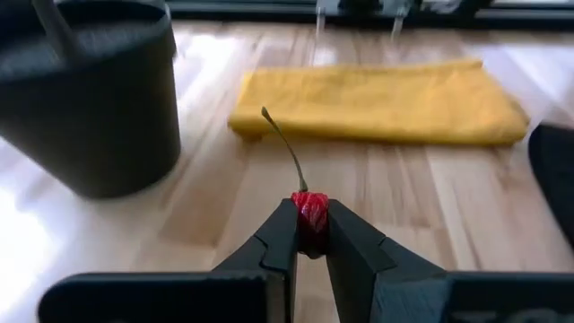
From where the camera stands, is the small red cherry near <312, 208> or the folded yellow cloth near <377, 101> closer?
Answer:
The small red cherry
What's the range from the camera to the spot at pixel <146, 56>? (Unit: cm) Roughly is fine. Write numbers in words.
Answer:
Fifteen centimetres
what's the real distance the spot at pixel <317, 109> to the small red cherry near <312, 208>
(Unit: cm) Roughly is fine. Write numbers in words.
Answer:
Sixteen centimetres
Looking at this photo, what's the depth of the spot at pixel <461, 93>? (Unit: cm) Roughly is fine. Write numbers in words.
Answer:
Twenty-six centimetres
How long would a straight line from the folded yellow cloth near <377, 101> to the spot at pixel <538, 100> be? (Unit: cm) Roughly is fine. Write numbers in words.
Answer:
Sixteen centimetres
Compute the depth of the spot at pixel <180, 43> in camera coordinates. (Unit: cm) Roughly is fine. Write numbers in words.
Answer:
Forty centimetres
